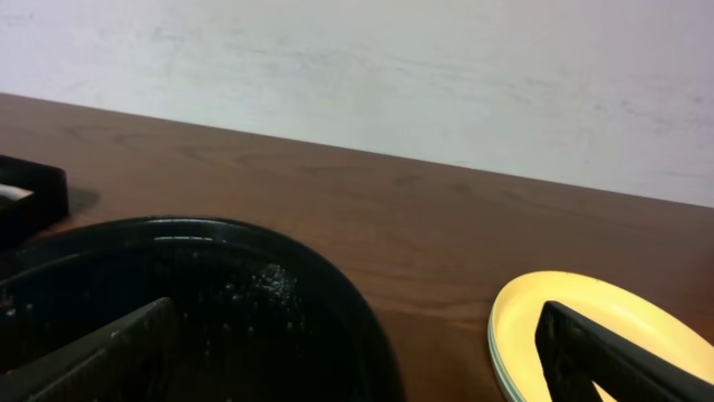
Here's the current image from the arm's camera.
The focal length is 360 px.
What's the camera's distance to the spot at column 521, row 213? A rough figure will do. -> The camera is 0.50m from the spot at column 521, row 213.
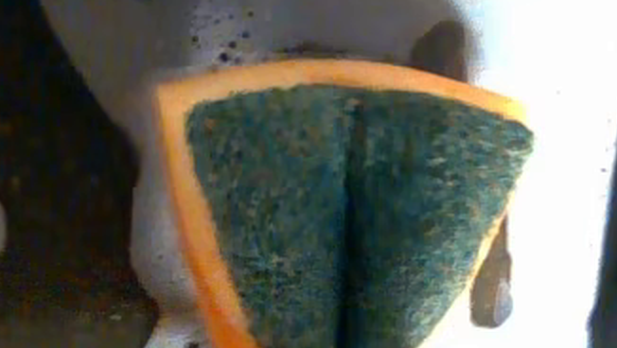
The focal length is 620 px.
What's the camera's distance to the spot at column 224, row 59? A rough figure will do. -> The camera is 0.10m from the spot at column 224, row 59.
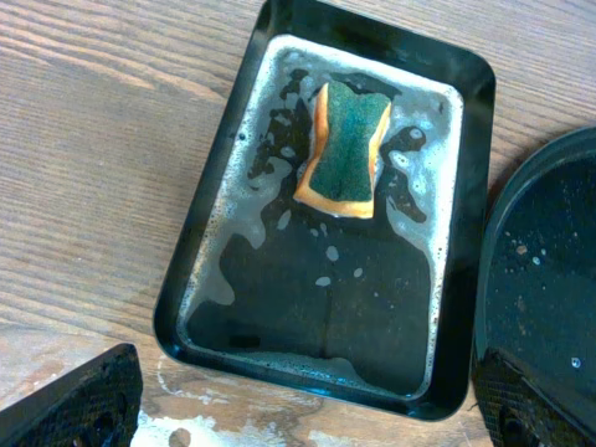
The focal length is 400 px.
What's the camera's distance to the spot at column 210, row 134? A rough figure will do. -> The camera is 0.30m from the spot at column 210, row 134.
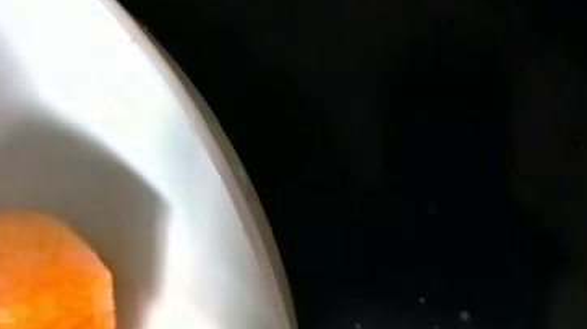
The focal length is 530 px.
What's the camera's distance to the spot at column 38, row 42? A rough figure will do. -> The camera is 0.12m from the spot at column 38, row 42.
